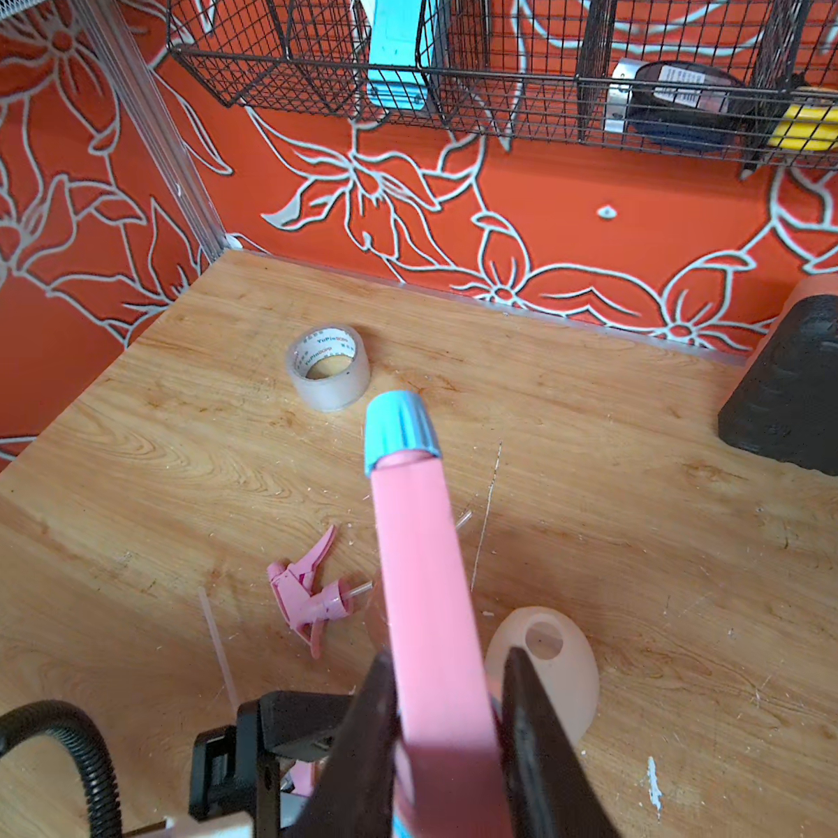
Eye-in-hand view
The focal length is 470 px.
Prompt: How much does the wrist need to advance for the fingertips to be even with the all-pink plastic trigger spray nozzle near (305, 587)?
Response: ~0.252 metres

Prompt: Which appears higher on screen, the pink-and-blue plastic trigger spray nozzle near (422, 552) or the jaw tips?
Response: the pink-and-blue plastic trigger spray nozzle near (422, 552)

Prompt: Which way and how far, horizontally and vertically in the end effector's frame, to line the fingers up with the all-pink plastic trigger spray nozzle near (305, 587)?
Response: left 0.138 metres; down 0.240 metres

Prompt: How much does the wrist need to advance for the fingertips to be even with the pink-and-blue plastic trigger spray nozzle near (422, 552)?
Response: ~0.006 metres

